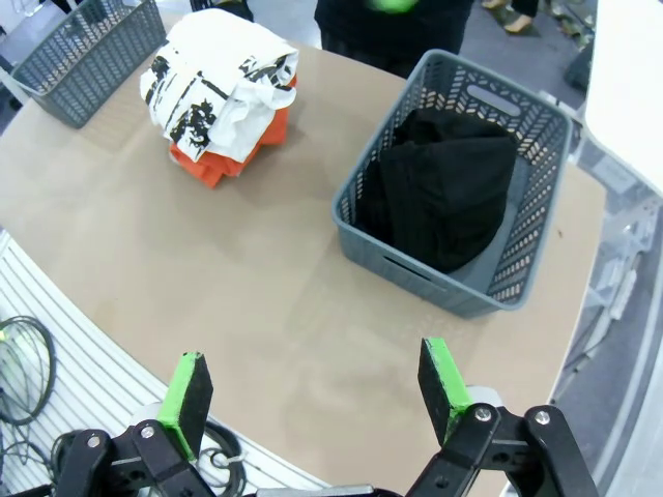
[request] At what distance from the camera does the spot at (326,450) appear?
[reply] roughly 16.5 in
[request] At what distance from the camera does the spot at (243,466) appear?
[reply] roughly 21.0 in
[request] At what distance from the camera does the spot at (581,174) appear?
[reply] roughly 20.8 in
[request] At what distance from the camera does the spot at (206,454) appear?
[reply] roughly 21.0 in
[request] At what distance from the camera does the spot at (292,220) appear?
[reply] roughly 20.2 in
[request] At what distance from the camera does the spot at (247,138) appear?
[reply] roughly 18.6 in
